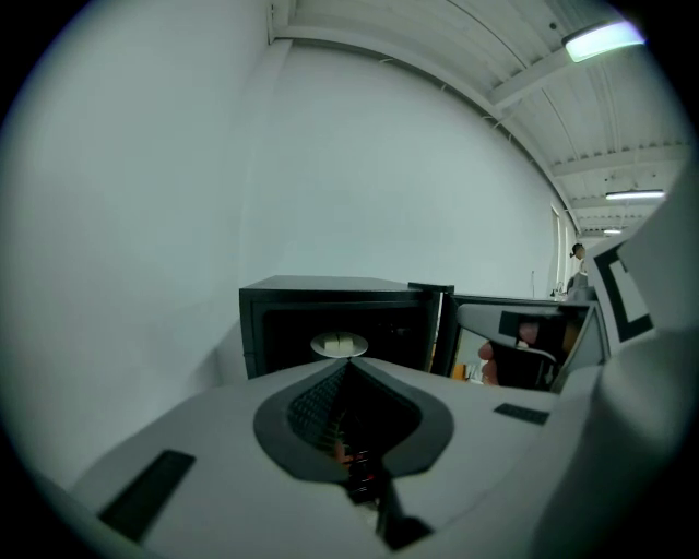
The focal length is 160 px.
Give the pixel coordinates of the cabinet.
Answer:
[328, 311]

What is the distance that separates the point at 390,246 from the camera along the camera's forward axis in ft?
2.687

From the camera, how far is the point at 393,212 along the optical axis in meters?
0.809

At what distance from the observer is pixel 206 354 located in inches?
20.58

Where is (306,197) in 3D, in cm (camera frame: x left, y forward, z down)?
(19.4, 69.0, -37.2)

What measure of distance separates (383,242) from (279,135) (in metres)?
0.759

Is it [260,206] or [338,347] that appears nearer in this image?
[338,347]

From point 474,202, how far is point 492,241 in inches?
13.90

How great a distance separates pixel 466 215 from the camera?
0.957 metres

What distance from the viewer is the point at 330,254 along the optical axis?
2.433ft

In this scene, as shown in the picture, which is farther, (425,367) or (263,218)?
(263,218)

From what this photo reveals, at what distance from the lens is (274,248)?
0.673 metres

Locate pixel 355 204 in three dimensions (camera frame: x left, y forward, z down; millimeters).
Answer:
(-30, 754, -358)

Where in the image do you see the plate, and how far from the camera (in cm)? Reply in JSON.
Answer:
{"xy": [318, 345], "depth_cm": 38.7}

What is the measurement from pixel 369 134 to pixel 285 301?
3.279 ft

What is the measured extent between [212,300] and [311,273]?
0.459 m

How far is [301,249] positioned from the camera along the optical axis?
706 mm

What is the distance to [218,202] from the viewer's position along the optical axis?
56.5cm

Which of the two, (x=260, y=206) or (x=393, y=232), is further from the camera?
(x=393, y=232)
